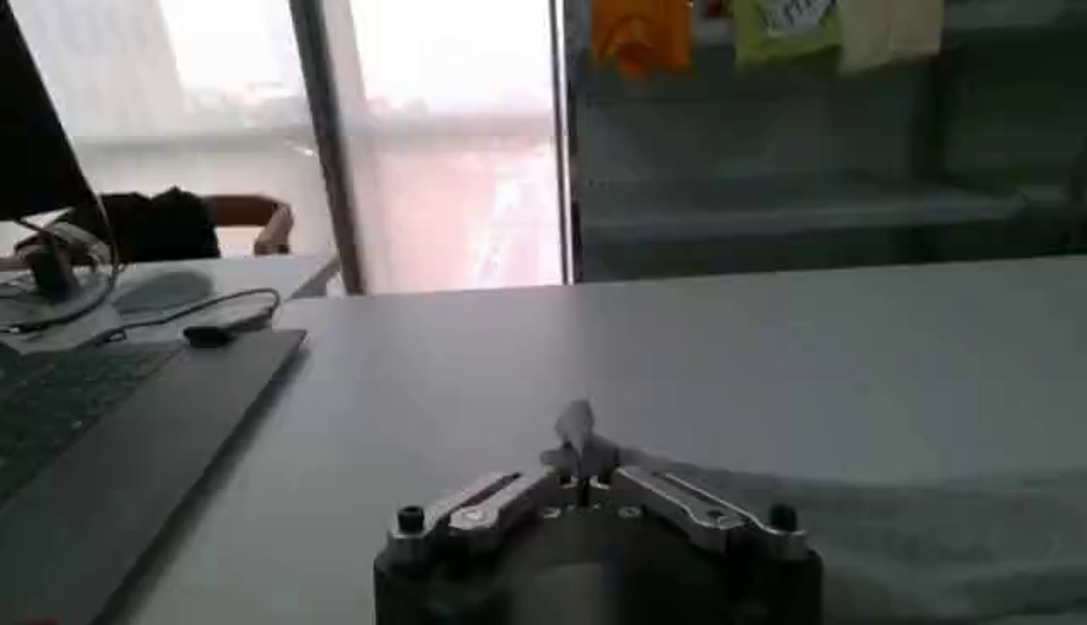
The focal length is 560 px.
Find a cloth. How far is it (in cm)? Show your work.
Location: (892, 29)
Edge pixels: (841, 36), (941, 36)
Size in pixels = 941 - 841 = 100 px
Real size ≈ 18.9 cm
Depth = focal length × real size / size in pixels = 560 × 18.9 / 100 = 105.8 cm
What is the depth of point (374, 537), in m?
0.284
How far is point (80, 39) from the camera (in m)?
1.583
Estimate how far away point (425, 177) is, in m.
1.691
